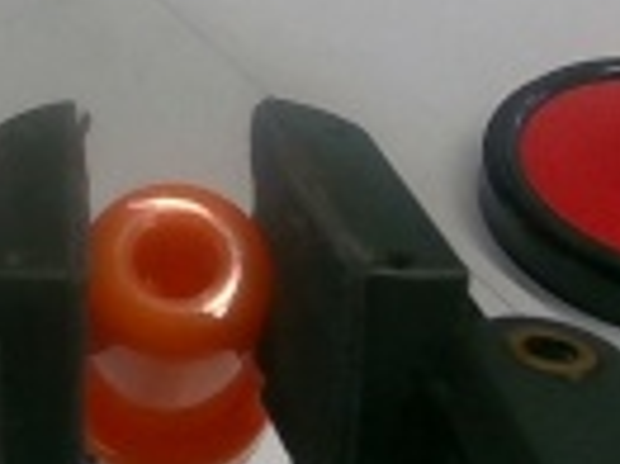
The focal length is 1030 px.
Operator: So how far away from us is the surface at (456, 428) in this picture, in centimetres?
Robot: 7.6 centimetres.
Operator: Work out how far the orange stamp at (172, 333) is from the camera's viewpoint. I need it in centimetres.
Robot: 9.1 centimetres.
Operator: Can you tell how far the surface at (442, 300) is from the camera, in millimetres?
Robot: 79 millimetres.
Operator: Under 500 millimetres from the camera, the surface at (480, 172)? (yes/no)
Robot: Yes.
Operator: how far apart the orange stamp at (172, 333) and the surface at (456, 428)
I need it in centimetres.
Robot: 2.7 centimetres.
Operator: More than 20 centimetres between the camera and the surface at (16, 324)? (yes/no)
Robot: No.
